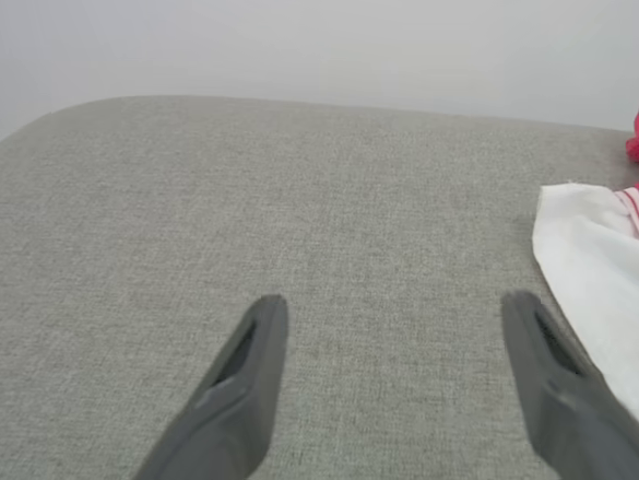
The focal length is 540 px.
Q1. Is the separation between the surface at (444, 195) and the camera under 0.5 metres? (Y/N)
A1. Y

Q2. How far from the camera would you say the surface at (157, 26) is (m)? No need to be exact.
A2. 0.56

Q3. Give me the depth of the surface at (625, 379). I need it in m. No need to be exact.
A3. 0.19

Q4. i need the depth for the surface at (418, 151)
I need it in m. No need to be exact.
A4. 0.33

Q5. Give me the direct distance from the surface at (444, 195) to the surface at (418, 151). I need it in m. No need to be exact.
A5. 0.05

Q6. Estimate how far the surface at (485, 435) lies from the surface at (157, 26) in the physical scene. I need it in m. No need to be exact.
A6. 0.52

